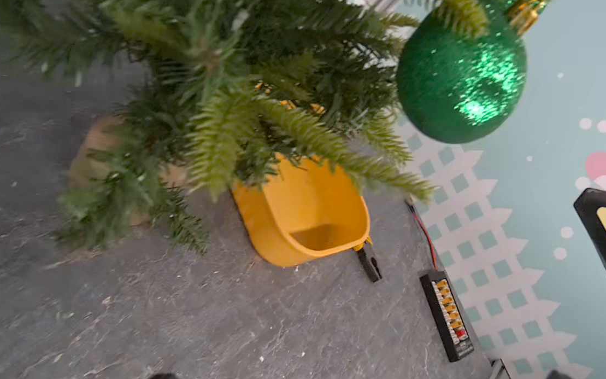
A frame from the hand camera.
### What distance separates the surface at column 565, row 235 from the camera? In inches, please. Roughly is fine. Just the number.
23

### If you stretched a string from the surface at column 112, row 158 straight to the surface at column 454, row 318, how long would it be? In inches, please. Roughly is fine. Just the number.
25

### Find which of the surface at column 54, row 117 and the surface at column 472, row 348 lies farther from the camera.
surface at column 472, row 348

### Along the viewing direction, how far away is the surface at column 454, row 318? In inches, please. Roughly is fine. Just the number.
25

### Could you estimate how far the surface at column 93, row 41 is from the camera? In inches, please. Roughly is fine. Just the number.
8

